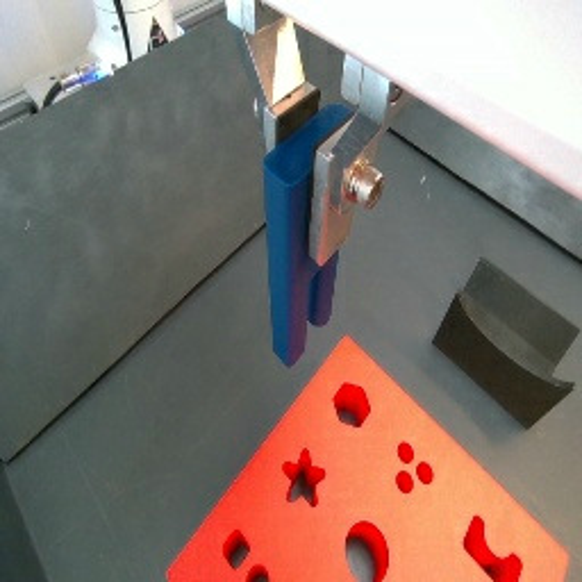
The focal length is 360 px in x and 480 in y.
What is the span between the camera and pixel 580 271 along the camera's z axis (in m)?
0.482

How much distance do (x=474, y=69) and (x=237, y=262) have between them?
1.412 feet

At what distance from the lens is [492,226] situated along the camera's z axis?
52.1 centimetres

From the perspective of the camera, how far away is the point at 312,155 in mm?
128

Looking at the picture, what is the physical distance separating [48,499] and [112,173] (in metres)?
0.260

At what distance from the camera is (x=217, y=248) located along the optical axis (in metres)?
0.469

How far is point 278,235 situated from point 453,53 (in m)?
0.080

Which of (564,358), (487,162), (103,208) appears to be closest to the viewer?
(103,208)

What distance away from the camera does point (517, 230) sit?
1.697 feet

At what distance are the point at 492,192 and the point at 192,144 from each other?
444 millimetres

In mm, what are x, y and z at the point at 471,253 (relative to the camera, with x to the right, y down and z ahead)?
(263, -42, 496)

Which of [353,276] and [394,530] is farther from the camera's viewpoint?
[353,276]

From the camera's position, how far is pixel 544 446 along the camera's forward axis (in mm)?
372

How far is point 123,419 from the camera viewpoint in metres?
0.381

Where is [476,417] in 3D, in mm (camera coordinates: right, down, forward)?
(210, 102, 386)

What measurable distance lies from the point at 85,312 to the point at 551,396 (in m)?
0.481

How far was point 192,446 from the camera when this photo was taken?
36.9 cm

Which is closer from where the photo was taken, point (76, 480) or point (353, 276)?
point (76, 480)

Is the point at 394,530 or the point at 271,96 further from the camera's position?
the point at 394,530

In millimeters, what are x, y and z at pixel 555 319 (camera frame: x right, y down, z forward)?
(311, 22, 404)

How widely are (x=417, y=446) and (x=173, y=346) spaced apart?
277mm

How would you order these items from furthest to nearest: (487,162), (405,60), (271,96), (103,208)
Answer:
(487,162), (103,208), (271,96), (405,60)

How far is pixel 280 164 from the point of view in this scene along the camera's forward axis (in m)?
0.126
